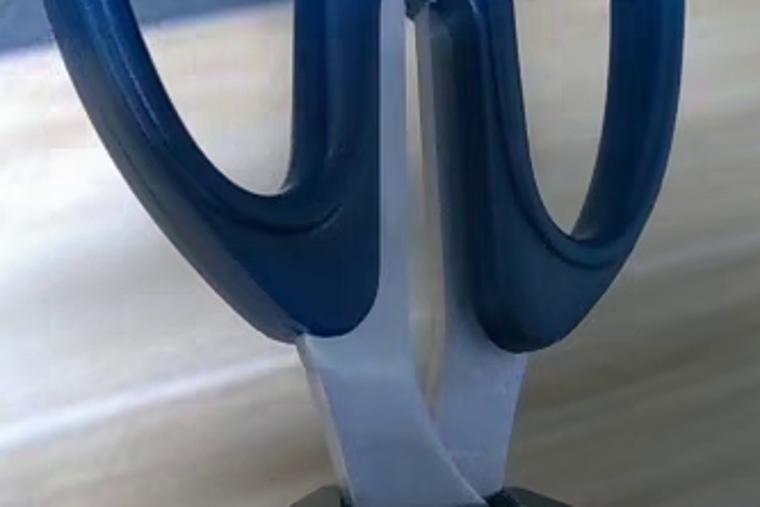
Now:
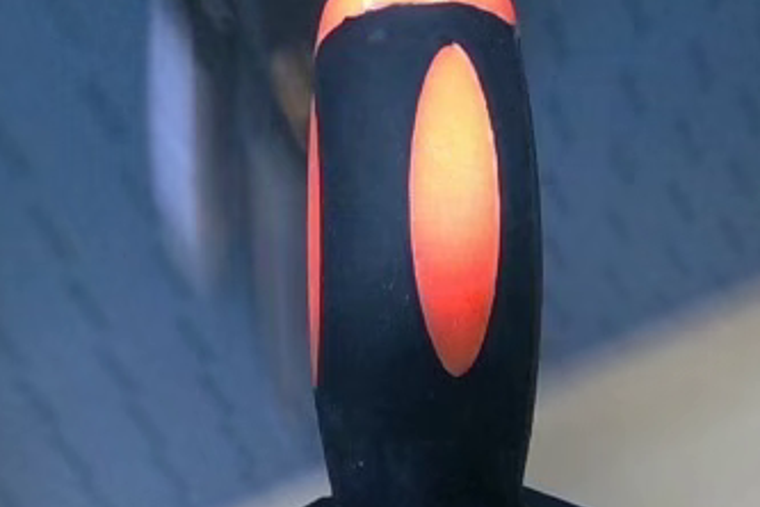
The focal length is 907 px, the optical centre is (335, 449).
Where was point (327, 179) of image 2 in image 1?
moved
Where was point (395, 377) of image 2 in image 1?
moved
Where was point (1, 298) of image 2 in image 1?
out of view
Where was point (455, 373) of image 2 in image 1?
moved
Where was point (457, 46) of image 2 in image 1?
out of view
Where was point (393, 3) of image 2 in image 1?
moved
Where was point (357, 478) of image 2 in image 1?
moved
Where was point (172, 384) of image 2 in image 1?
out of view
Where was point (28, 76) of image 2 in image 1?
out of view
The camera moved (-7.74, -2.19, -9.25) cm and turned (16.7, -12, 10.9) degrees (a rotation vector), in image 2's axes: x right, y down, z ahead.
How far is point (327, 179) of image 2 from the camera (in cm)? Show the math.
In image 1: it moved, so can't triangulate
Depth ≈ 9.0 cm
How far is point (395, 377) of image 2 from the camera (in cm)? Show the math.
In image 1: it moved, so can't triangulate
Depth ≈ 8.7 cm
